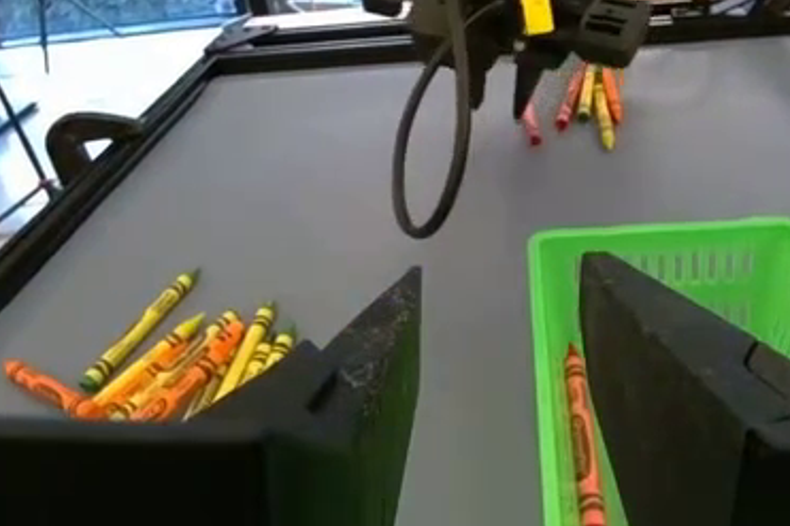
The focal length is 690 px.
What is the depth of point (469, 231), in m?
0.404
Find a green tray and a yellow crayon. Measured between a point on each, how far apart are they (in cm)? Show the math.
Green tray: pixel (748, 267), depth ≈ 28.9 cm
Yellow crayon: pixel (101, 371), depth ≈ 33.6 cm
Difference in the image plane ≈ 30.0 cm
Depth difference = 33.6 - 28.9 = 4.7 cm
Total distance = √(difference in the image plane² + depth difference²) = √(30.0² + 4.7²) = 30.4 cm
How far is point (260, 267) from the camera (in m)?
0.402
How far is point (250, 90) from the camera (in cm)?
62.8
